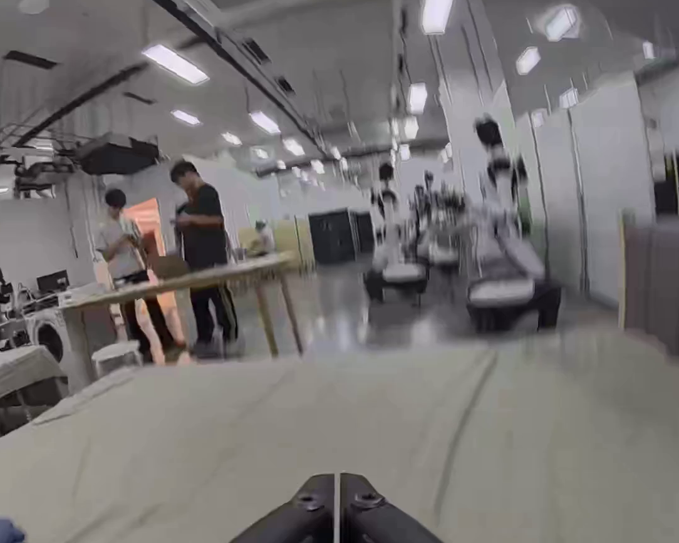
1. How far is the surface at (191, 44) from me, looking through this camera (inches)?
152.0 inches
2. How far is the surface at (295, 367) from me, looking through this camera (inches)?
42.7 inches
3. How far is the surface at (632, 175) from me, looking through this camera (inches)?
78.3 inches
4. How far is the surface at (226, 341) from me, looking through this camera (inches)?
119.0 inches
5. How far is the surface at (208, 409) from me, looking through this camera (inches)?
33.5 inches
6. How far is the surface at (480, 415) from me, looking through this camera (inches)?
25.3 inches
